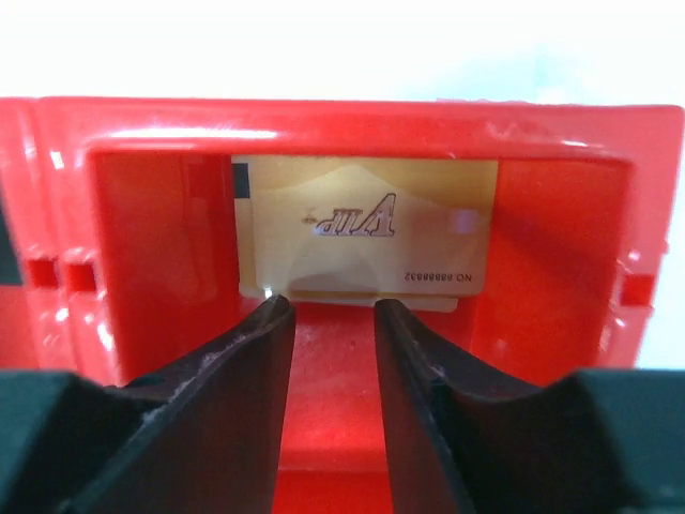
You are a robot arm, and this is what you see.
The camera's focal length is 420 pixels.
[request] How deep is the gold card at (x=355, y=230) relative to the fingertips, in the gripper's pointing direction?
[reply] Something like 2.2 centimetres.
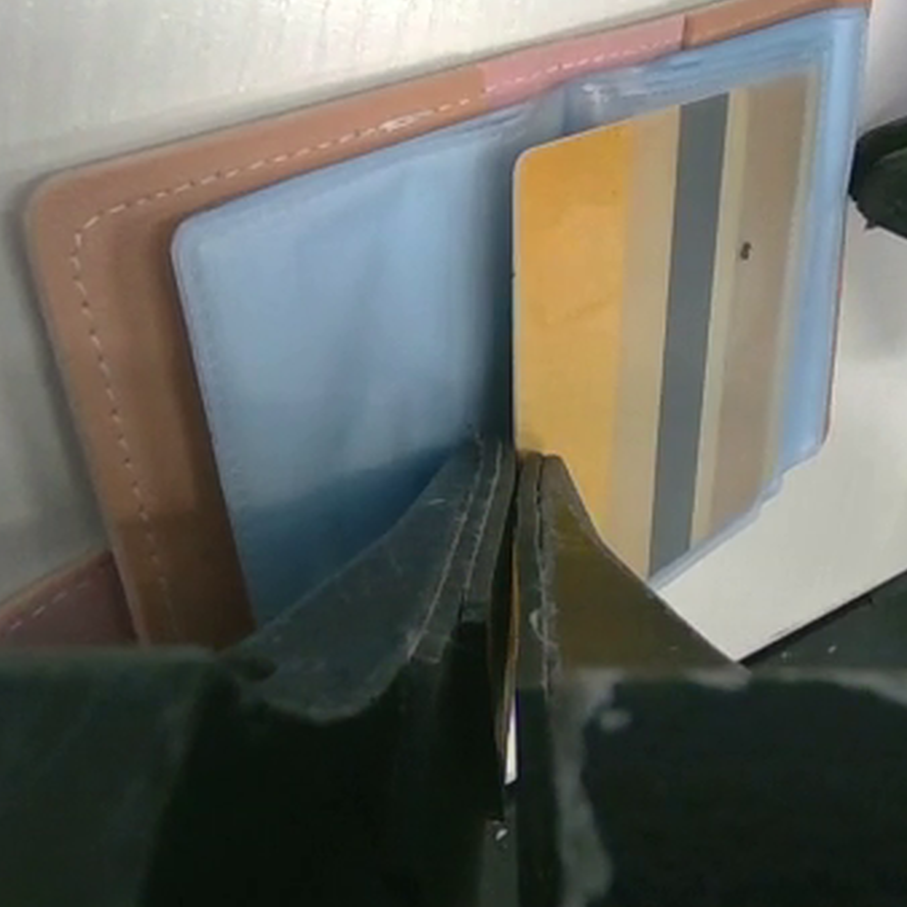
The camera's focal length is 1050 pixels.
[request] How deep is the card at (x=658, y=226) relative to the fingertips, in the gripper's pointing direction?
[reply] Something like 3.3 centimetres.
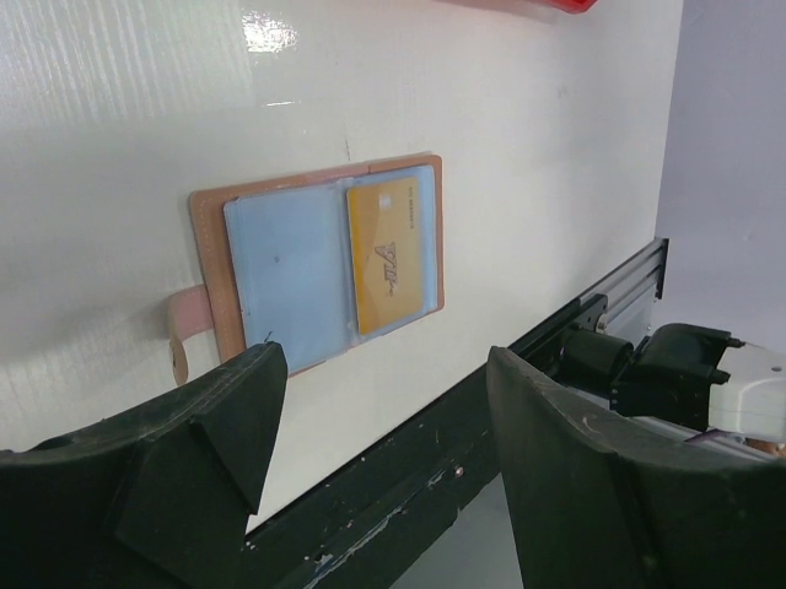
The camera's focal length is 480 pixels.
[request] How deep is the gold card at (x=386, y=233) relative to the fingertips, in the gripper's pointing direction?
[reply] Something like 12.2 centimetres.
